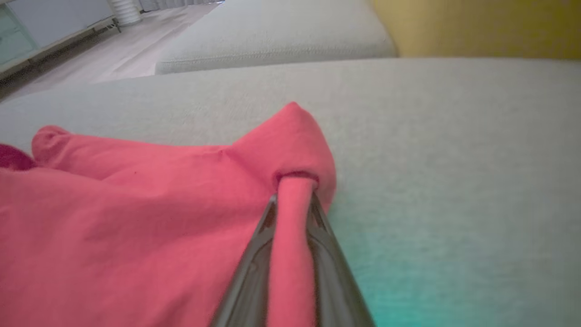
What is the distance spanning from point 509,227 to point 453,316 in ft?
0.19

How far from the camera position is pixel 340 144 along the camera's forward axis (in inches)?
6.23

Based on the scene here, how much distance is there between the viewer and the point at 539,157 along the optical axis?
5.37 inches

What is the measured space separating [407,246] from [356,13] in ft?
2.05

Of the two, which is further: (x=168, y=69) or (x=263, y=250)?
(x=168, y=69)

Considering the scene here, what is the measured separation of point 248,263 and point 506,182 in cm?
15.1

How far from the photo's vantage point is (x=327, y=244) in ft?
0.23

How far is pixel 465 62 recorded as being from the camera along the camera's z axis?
0.26 m

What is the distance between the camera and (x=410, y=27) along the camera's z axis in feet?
1.41

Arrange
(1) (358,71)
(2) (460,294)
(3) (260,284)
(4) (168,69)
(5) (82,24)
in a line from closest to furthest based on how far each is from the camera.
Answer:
(3) (260,284) → (2) (460,294) → (1) (358,71) → (4) (168,69) → (5) (82,24)

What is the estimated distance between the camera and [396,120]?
17.2 centimetres

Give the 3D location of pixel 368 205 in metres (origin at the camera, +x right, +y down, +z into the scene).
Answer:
(0.043, 0.013, 0.124)

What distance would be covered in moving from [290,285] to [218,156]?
8.7 centimetres

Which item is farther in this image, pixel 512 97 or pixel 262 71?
pixel 262 71

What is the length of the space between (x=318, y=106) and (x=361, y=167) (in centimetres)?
8.0

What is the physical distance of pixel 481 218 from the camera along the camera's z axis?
0.372ft

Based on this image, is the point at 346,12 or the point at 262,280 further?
the point at 346,12

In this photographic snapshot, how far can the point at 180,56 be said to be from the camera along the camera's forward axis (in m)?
0.49

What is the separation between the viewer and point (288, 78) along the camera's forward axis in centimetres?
24.9

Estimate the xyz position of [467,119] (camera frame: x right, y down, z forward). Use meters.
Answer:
(0.134, -0.047, 0.166)

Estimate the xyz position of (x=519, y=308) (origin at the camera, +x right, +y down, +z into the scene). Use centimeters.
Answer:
(9.6, 5.3, 8.8)

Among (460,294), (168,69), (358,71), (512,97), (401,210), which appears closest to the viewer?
(460,294)

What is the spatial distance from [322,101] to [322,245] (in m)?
0.16
